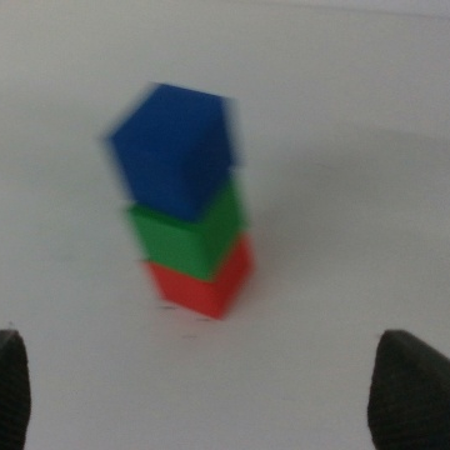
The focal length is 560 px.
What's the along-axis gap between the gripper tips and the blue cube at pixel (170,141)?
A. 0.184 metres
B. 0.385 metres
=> A. 0.184 metres
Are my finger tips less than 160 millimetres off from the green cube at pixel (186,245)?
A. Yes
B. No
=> B. No
